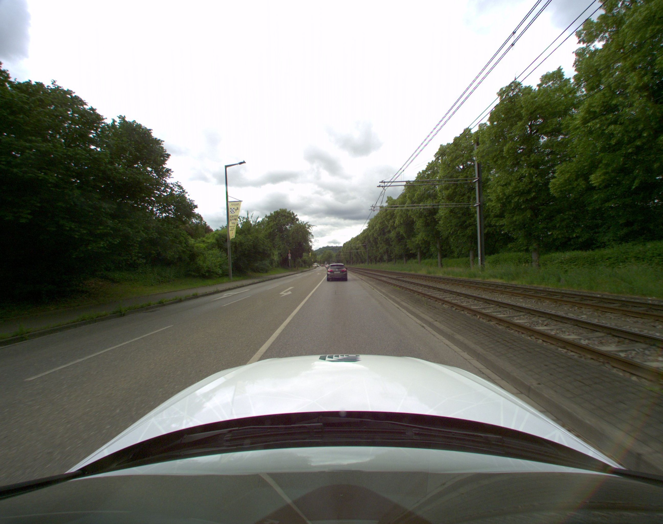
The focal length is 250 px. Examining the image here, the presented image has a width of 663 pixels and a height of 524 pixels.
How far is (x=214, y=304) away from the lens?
10.3 metres

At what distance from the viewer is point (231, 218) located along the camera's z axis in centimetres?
2350

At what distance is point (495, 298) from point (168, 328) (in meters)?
10.5

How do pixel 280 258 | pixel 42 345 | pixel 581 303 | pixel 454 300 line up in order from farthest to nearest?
pixel 280 258 > pixel 454 300 > pixel 581 303 > pixel 42 345

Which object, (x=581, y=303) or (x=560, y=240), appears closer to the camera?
(x=581, y=303)

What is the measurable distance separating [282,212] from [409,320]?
192 ft

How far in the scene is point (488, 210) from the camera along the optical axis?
21.8m

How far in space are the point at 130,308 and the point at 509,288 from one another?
16.7 metres

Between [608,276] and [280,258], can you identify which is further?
[280,258]

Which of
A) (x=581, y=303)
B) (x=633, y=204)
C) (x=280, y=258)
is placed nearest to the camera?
(x=581, y=303)

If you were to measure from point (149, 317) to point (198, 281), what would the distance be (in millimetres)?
12645

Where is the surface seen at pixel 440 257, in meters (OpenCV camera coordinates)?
(13.75, -0.38, 32.67)

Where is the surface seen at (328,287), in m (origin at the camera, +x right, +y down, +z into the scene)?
(-0.48, 1.67, 15.77)

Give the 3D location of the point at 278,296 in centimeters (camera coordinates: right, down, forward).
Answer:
(-267, 164, 1145)

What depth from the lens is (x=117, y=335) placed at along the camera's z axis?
5.88 m

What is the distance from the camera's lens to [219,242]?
2621 centimetres

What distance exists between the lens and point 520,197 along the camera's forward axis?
16043mm

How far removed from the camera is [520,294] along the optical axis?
10.1 meters

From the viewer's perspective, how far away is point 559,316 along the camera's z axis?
19.7 ft

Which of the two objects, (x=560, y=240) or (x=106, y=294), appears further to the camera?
(x=560, y=240)

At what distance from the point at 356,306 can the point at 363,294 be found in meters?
3.18

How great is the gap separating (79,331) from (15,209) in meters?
5.19

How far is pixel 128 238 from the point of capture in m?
10.5
